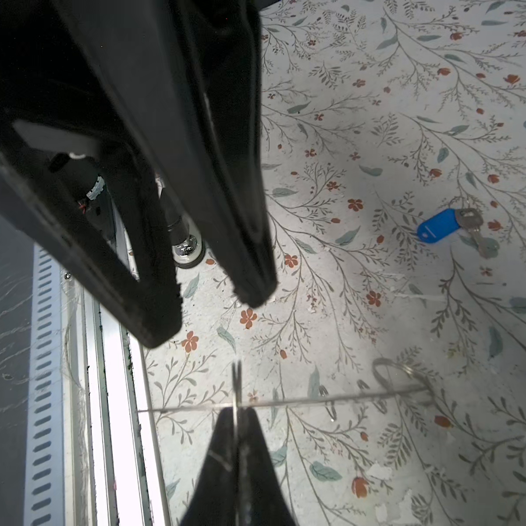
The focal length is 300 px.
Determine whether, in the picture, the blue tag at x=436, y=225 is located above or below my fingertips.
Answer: Above
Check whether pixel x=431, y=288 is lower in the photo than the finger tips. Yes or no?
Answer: No
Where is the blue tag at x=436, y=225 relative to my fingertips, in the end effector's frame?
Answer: Right: 20.5cm, down: 2.1cm, forward: 21.7cm
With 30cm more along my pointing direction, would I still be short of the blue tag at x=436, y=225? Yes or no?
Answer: No
